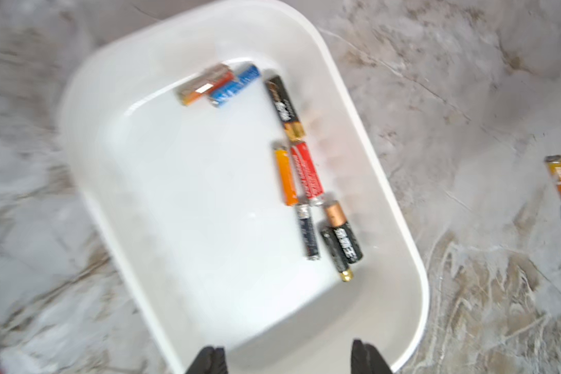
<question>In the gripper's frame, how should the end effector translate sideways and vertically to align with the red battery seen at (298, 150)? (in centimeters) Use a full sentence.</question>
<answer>To line the gripper up with the red battery seen at (298, 150) in its own frame, it should move 0.6 centimeters right and 2.6 centimeters down.</answer>
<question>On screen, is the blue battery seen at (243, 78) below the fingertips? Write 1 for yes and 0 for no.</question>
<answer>0.</answer>
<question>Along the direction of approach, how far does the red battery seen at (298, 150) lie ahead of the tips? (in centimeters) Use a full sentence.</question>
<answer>In the pointing direction, the distance still to close between the jaws and the red battery seen at (298, 150) is 18.8 centimeters.</answer>
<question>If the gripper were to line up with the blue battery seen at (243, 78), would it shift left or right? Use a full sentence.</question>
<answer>Horizontally, the blue battery seen at (243, 78) is offset from the gripper to the left.</answer>
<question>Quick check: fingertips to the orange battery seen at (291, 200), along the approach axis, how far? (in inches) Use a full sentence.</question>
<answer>To be level with the orange battery seen at (291, 200), the gripper must still advance 6.7 inches.</answer>
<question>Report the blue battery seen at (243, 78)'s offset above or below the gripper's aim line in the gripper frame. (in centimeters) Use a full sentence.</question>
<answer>In the end effector's frame, the vertical correction needed to align with the blue battery seen at (243, 78) is 2.5 centimeters up.</answer>
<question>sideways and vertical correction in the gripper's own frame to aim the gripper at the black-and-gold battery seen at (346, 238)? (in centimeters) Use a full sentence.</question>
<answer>The sideways and vertical offset from the gripper's axis to the black-and-gold battery seen at (346, 238) is 4.5 centimeters right and 8.7 centimeters down.</answer>
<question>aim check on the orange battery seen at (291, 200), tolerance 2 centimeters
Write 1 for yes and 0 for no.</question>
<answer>0</answer>
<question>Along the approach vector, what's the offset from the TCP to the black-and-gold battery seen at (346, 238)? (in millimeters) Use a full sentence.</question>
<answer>The along-axis distance from the fingertips to the black-and-gold battery seen at (346, 238) works out to 163 millimeters.</answer>
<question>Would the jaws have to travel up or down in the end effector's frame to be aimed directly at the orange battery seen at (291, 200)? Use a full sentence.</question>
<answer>To aim directly at the orange battery seen at (291, 200), the end effector must shift, in its own frame, down.</answer>
